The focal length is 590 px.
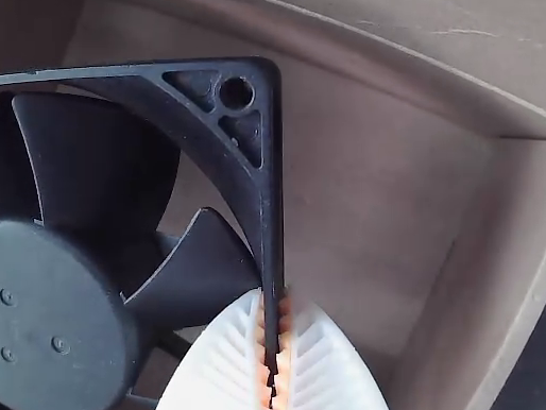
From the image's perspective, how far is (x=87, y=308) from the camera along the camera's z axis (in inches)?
5.00

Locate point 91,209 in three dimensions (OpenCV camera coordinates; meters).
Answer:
(-0.043, 0.001, 0.135)

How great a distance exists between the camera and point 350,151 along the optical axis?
200mm

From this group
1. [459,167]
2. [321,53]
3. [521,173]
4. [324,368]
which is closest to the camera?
[324,368]

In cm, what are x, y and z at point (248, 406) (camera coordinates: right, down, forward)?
(-0.5, 3.9, 10.7)

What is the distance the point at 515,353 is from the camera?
0.370 ft

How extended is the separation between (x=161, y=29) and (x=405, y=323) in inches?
5.50

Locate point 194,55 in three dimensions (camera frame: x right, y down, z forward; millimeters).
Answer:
(-28, -54, 206)

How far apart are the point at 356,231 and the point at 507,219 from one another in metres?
0.07

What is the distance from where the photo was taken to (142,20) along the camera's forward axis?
20.7cm

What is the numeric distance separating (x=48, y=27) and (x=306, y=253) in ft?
0.42

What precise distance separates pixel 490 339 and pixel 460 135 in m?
0.09

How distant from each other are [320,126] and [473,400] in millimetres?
114

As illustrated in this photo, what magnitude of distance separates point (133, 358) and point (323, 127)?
0.11 m

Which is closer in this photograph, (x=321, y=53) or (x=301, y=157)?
(x=321, y=53)

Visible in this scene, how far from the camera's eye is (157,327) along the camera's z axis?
0.14 m

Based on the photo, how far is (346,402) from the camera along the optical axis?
0.354 feet

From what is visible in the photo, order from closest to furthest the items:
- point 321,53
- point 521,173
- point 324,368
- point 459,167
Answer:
point 324,368, point 521,173, point 321,53, point 459,167

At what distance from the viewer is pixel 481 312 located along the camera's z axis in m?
0.14

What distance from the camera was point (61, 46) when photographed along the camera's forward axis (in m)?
0.21

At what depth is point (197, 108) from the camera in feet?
0.38

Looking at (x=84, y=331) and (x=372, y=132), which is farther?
(x=372, y=132)

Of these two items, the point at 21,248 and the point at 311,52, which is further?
the point at 311,52
